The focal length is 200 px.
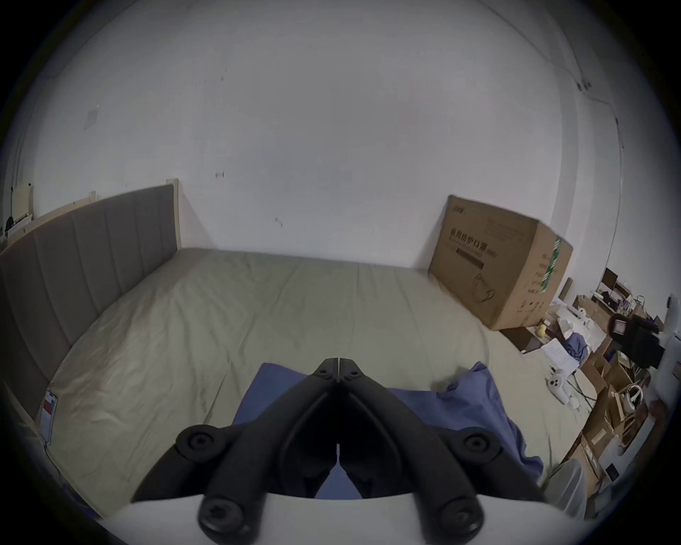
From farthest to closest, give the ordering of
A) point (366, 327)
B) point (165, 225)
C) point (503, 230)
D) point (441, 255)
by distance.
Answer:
point (441, 255) → point (165, 225) → point (503, 230) → point (366, 327)

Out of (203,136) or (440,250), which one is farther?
(440,250)

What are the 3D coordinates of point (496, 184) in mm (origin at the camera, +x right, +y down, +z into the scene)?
(1061, -605, 1016)

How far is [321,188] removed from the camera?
929mm

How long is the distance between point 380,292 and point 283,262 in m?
0.468

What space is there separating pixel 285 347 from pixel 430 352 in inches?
16.20

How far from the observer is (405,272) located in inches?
43.08

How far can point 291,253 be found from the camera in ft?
3.460

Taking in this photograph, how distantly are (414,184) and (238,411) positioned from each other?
46.00 inches

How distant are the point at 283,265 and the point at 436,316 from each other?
68.4 centimetres

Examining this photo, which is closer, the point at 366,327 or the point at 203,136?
the point at 366,327

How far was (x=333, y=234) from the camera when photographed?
104.4 centimetres

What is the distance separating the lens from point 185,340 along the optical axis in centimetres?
39.7

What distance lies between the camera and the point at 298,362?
0.436 meters

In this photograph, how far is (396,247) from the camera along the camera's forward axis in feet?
3.715

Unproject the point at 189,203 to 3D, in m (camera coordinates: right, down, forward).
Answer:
(-0.803, -0.372, 0.834)

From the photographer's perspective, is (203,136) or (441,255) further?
(441,255)

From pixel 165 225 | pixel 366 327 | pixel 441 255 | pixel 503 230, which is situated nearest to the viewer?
pixel 366 327

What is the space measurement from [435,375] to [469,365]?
141 mm

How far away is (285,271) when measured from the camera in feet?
2.765

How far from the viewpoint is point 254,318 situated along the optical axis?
538 mm

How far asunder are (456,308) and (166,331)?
106.9 cm

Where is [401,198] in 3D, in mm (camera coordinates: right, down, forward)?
(325, -401, 1006)
